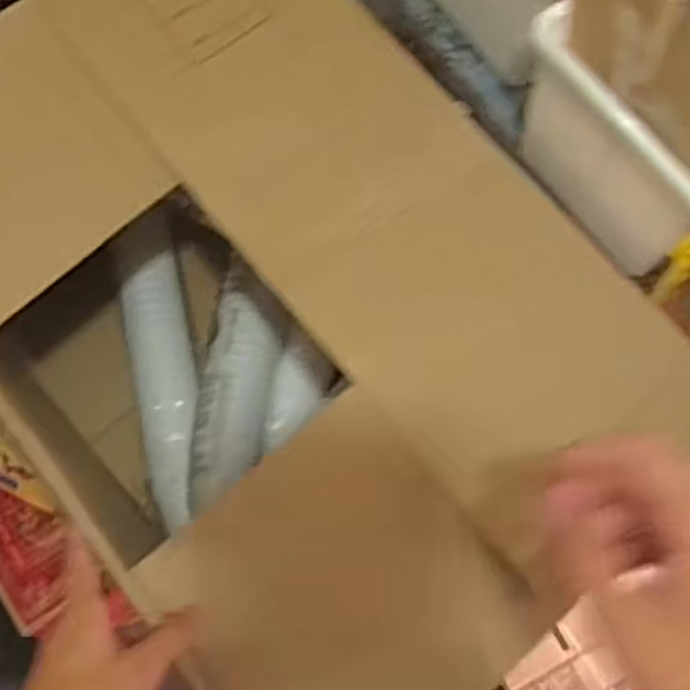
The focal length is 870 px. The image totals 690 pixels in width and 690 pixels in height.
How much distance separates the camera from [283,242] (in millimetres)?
652

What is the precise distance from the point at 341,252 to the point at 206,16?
0.744 feet

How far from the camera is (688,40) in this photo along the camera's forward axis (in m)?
0.502

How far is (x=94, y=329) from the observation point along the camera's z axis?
1039mm

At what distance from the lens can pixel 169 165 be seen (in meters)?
0.660

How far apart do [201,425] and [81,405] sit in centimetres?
20.5

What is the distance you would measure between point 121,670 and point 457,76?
1.771 ft

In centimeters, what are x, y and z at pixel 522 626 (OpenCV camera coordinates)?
(11.3, 18.4, 57.3)

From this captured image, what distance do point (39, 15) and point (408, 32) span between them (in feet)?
1.060

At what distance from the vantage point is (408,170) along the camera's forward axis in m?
0.676

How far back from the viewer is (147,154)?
2.165 ft

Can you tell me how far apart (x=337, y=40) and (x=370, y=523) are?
0.384 metres

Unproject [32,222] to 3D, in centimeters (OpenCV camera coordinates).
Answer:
(-24.0, -9.3, 64.3)

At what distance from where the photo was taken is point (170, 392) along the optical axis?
0.967m

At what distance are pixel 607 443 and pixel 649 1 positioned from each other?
0.277m

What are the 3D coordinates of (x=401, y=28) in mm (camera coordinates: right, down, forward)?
(49, -288, 798)

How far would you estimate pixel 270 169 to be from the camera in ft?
2.206

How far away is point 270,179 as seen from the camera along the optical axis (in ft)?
2.196
